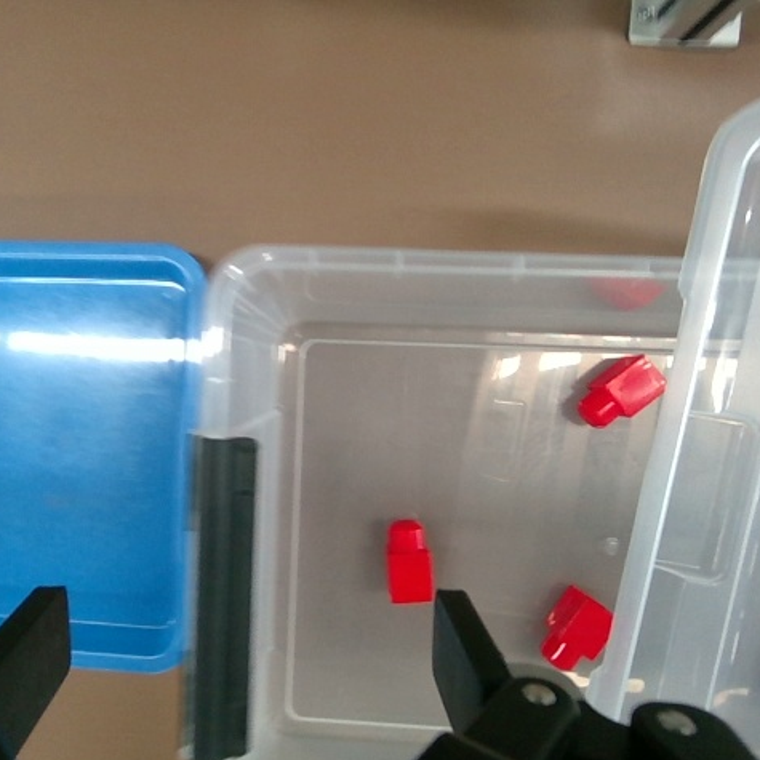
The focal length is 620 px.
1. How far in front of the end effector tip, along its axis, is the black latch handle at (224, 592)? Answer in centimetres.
About 16.1 centimetres
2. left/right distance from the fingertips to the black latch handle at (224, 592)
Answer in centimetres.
Left 2.5 centimetres
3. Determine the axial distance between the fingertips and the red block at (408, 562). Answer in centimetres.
About 28.4 centimetres
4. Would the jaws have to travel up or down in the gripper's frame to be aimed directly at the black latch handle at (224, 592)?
Down
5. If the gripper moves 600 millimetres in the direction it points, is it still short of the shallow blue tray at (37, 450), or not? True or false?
False
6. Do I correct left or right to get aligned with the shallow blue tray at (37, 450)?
Left
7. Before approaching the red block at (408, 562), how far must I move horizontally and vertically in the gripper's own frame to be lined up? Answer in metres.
Right 0.097 metres, then down 0.089 metres
